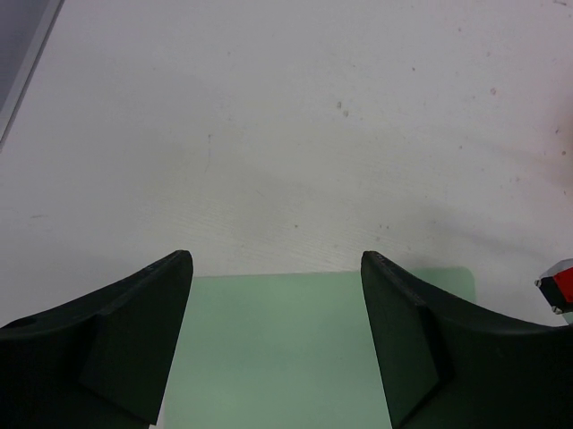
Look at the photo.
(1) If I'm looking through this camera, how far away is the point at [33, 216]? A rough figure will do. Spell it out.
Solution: Three hundred nineteen millimetres.
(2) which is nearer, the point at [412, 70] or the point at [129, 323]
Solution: The point at [129, 323].
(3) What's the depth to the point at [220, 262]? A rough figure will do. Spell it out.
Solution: Three hundred thirty-three millimetres.
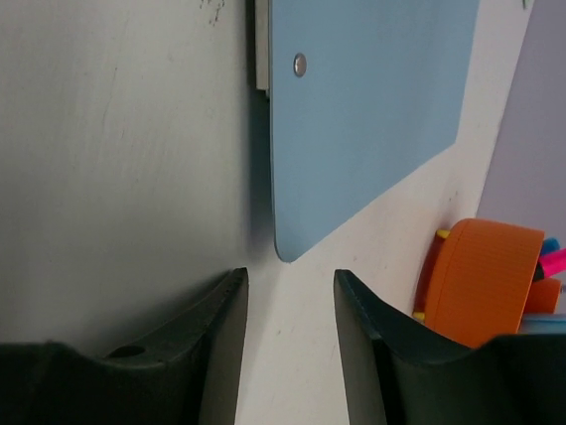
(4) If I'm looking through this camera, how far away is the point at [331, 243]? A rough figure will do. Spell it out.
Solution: Two hundred eleven millimetres.
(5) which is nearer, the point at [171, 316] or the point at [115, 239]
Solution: The point at [115, 239].
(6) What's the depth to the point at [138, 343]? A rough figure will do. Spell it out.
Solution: Eighty millimetres.
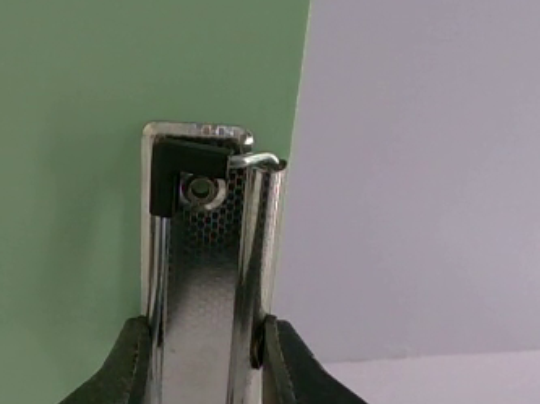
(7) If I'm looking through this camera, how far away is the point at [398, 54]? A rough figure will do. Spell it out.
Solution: Four hundred forty-five millimetres.
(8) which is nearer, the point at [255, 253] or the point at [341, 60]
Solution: The point at [255, 253].
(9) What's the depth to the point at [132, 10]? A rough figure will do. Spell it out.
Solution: One hundred twenty-three millimetres.
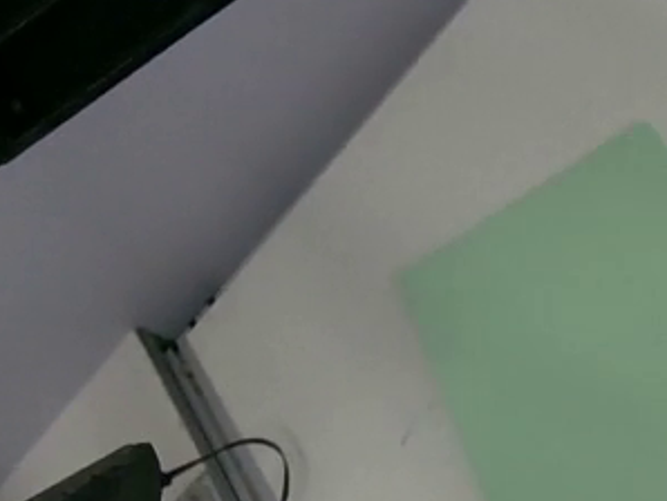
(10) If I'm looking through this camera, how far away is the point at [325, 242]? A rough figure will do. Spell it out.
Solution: Seven hundred sixty-eight millimetres.
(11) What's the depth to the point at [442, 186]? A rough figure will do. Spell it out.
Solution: Seven hundred seven millimetres.
